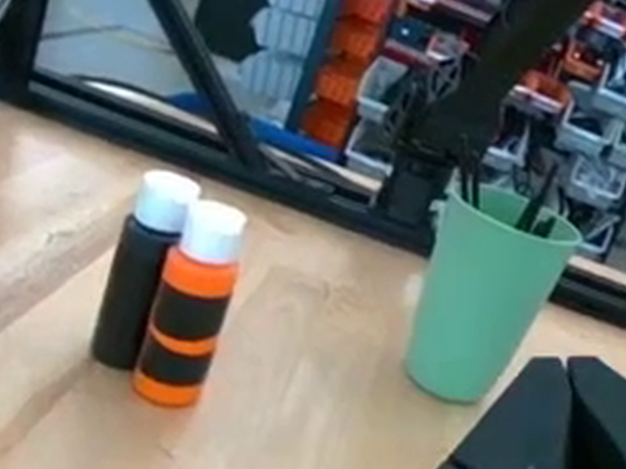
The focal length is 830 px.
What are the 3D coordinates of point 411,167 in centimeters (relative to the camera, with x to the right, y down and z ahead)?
(8.7, -5.8, 72.6)

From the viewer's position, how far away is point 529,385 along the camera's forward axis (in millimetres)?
92

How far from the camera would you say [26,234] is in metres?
0.561

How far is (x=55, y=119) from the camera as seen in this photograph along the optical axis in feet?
2.549

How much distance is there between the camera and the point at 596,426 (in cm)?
8.1

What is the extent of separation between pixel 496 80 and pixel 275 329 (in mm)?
267

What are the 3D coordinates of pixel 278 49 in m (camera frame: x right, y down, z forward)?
(-0.097, -0.591, 2.764)

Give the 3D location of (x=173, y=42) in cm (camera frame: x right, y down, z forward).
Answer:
(-11.1, -15.9, 73.1)

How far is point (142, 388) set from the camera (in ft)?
1.411

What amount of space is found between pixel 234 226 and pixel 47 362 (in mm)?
116

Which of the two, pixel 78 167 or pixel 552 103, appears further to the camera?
pixel 552 103

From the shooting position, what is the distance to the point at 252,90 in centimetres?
287.4

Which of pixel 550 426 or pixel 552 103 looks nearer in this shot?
pixel 550 426

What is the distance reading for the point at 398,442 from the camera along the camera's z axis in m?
0.456

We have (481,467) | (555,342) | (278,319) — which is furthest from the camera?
(555,342)

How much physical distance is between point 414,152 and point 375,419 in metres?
0.310

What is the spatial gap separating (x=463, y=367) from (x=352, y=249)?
0.738 ft

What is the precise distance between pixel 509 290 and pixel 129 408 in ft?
0.687

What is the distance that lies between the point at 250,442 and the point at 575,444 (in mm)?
354

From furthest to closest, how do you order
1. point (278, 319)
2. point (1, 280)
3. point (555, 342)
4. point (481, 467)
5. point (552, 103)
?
point (552, 103) > point (555, 342) > point (278, 319) > point (1, 280) > point (481, 467)

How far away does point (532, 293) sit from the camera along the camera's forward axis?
0.474 meters

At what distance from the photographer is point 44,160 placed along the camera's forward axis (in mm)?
686

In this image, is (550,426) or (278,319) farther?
(278,319)
